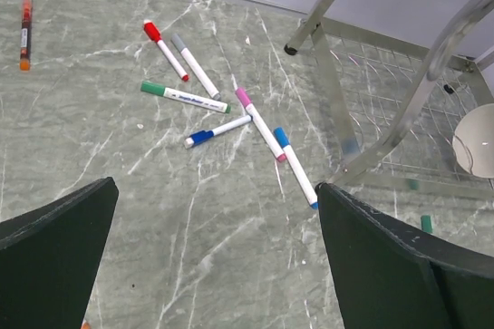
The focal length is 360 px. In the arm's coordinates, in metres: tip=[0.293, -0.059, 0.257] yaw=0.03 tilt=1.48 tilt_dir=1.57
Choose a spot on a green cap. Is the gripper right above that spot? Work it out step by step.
Green cap: pixel (147, 86)
Going straight down, the gripper lands at: (133, 297)
Error right in the picture ≈ -0.026 m (as if seen from straight overhead; perspective puts the point's pixel right of the landing spot)
Error up in the picture ≈ 0.252 m
Picture right, in the arm's axes = (cos(yaw), sin(yaw)) = (cos(0.03), sin(0.03)) = (1.000, 0.030)
Picture up, in the arm's axes = (-sin(yaw), cos(yaw)) = (-0.030, 1.000)
Move = error right * picture right + error up * picture up = -0.026 * (1.000, 0.030) + 0.252 * (-0.030, 1.000) = (-0.034, 0.251) m
Goal = tip + move = (0.293, -0.059) + (-0.034, 0.251) = (0.259, 0.192) m
Distance to move = sqrt((-0.034)^2 + 0.251^2) = 0.253 m
Lined up (within 0.02 m)? 0.253 >= 0.02, so no
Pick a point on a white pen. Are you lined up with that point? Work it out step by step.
White pen: pixel (175, 38)
Going straight down, the gripper lands at: (133, 297)
Error right in the picture ≈ -0.001 m
Error up in the picture ≈ 0.352 m
Picture right, in the arm's axes = (cos(yaw), sin(yaw)) = (cos(0.03), sin(0.03)) = (1.000, 0.030)
Picture up, in the arm's axes = (-sin(yaw), cos(yaw)) = (-0.030, 1.000)
Move = error right * picture right + error up * picture up = -0.001 * (1.000, 0.030) + 0.352 * (-0.030, 1.000) = (-0.012, 0.352) m
Goal = tip + move = (0.293, -0.059) + (-0.012, 0.352) = (0.281, 0.293) m
Distance to move = sqrt((-0.012)^2 + 0.352^2) = 0.352 m
Lined up (within 0.02 m)? 0.352 >= 0.02, so no
